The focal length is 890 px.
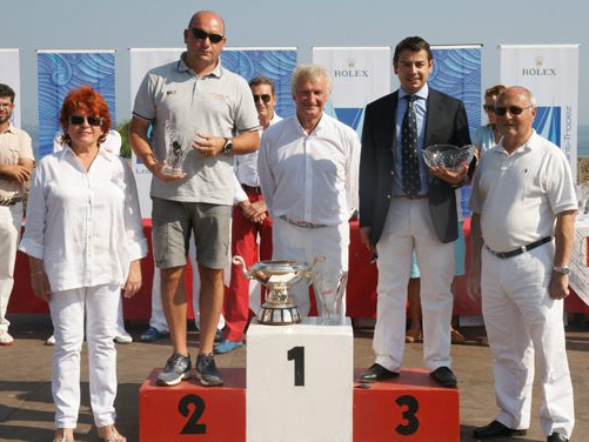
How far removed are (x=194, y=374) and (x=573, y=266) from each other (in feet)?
11.6

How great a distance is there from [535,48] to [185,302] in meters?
6.13

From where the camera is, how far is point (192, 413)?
399 cm

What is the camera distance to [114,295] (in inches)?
159

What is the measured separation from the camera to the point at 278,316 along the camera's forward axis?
3869 mm

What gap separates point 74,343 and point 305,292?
126 centimetres

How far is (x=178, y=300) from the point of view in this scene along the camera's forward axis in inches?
168

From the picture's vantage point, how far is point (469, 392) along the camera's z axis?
16.4 feet

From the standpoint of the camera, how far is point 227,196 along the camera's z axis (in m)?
4.23

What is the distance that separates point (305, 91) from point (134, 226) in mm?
1063

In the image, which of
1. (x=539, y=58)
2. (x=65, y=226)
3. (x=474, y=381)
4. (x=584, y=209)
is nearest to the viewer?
(x=65, y=226)

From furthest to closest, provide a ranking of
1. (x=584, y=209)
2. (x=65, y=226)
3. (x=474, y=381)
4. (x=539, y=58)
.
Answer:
(x=539, y=58) > (x=584, y=209) > (x=474, y=381) > (x=65, y=226)

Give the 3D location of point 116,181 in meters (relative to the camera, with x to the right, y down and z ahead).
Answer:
(-0.80, -0.18, 4.02)

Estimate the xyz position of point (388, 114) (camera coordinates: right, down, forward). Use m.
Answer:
(0.44, -0.50, 4.19)

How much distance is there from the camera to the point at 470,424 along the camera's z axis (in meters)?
4.38

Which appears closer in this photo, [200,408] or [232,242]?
[200,408]

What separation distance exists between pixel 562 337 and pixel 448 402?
1.92 feet

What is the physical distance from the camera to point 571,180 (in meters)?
3.83

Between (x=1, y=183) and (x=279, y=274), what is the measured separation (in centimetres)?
299

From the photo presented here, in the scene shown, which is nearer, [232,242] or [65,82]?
[232,242]

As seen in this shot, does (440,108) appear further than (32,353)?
No

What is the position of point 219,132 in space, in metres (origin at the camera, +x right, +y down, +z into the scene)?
(-0.35, -0.41, 4.12)

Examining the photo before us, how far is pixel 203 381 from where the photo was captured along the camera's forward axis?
406cm
